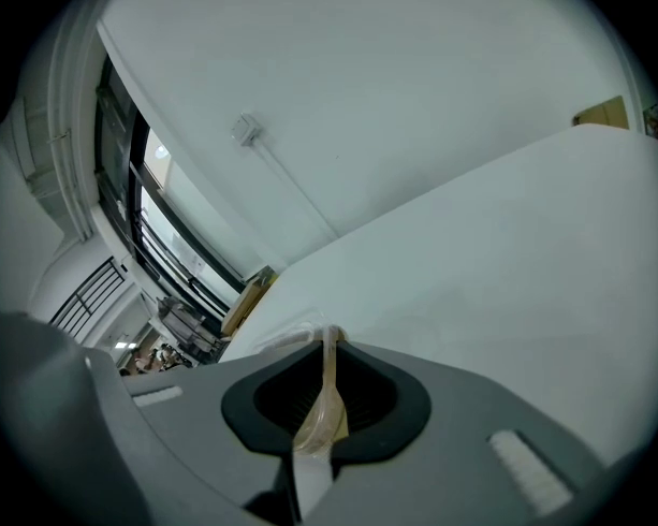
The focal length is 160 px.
1. From this vantage point, how far off is the spot at pixel [441, 346]?
That's 0.132 m.
2. Please tell me the depth of the spot at pixel [413, 283] as seen from the camera.
The camera is 0.215 m from the spot at pixel [413, 283].
3. Checking: how far is the spot at pixel [395, 198] from my camera right now?
About 0.466 m.
